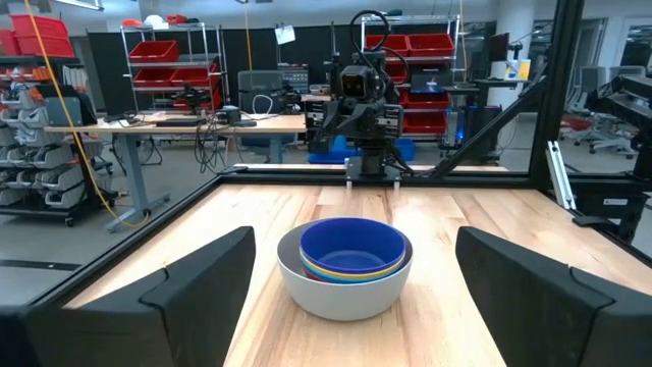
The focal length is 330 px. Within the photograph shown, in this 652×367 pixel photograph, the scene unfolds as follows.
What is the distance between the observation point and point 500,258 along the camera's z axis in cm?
8.4

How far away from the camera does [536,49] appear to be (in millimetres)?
3617

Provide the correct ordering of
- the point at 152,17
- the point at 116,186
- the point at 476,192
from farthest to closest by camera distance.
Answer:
the point at 152,17, the point at 116,186, the point at 476,192

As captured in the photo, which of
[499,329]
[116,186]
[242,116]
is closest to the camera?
[499,329]

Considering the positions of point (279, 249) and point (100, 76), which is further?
point (100, 76)

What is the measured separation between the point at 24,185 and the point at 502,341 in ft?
10.059

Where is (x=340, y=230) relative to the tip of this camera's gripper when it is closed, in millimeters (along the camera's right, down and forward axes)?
(6, 40, 329)

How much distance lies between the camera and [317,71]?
13.293ft

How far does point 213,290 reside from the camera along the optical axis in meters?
0.076

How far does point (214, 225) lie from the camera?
0.586 metres

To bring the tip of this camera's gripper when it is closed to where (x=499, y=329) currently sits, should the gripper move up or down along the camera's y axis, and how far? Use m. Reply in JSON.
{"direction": "down", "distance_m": 0.019}

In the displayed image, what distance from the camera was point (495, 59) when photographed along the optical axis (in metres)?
3.533

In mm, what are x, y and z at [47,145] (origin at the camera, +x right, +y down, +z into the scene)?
(-1961, -288, 2272)

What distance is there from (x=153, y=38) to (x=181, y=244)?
443.3cm

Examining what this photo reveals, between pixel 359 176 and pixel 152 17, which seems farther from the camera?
pixel 152 17

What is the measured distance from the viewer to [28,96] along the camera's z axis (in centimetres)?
216.0

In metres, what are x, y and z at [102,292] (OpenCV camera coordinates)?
(-0.283, 0.132, 0.408)

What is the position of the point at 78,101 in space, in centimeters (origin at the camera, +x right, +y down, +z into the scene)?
(-168.0, -57.2, 219.3)

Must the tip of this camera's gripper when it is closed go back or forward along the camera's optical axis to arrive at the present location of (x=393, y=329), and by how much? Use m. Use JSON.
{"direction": "forward", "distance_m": 0.235}

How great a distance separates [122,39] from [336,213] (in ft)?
14.829

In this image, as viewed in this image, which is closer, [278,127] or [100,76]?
[278,127]

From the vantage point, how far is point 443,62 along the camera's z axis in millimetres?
3625

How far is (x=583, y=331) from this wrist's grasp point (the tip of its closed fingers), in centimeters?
6.2

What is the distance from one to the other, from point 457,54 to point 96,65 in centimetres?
435.2

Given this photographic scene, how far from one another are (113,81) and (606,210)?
4.868 metres

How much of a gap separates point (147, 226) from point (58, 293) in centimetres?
17.3

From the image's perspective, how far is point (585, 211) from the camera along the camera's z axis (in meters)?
0.730
